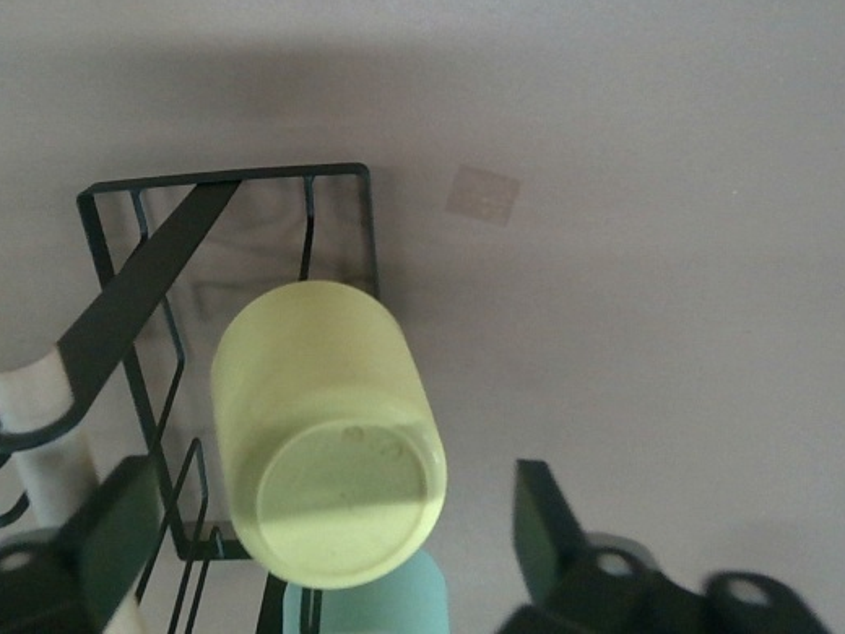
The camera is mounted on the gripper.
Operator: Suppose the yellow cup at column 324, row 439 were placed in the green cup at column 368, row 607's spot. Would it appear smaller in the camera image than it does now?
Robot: yes
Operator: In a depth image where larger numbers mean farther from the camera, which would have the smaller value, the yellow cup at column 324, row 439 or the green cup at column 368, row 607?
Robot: the yellow cup
